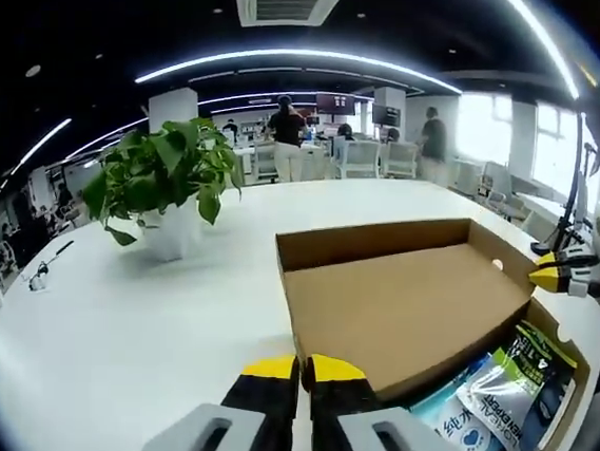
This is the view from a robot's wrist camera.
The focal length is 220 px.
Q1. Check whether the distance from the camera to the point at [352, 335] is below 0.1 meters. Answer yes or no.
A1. No

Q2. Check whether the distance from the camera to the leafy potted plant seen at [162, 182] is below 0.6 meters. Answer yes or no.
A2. Yes

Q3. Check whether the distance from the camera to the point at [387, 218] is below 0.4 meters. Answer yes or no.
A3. No

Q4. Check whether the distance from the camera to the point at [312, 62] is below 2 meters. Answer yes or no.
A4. No

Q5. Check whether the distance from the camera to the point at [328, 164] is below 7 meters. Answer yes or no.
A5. Yes

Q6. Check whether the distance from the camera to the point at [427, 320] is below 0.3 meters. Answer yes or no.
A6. Yes

